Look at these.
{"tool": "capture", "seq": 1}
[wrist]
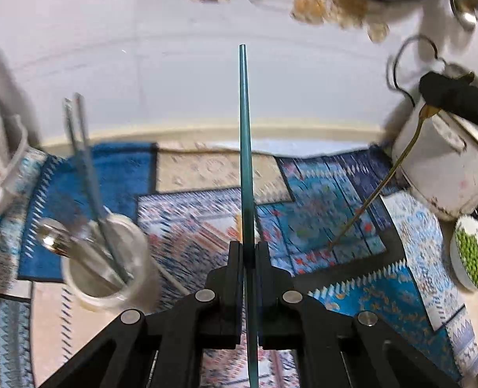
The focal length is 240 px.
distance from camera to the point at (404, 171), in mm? 398mm, roughly.
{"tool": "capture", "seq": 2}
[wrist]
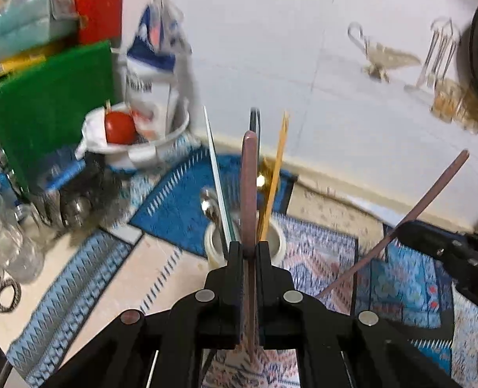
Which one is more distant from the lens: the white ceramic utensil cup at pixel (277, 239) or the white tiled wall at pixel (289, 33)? That's the white tiled wall.
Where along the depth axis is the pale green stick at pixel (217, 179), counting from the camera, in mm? About 272mm.
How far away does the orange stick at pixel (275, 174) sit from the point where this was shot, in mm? I'd say 279mm.
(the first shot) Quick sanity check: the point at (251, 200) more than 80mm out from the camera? Yes.
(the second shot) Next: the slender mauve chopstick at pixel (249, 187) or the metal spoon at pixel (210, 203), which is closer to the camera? I'd say the slender mauve chopstick.
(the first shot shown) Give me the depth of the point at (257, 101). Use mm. Close to 393mm.
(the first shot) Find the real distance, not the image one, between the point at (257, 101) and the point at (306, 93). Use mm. Around 93mm.
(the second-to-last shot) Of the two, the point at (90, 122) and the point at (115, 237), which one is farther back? Probably the point at (90, 122).
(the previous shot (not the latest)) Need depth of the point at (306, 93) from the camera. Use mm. I'd estimate 394mm.
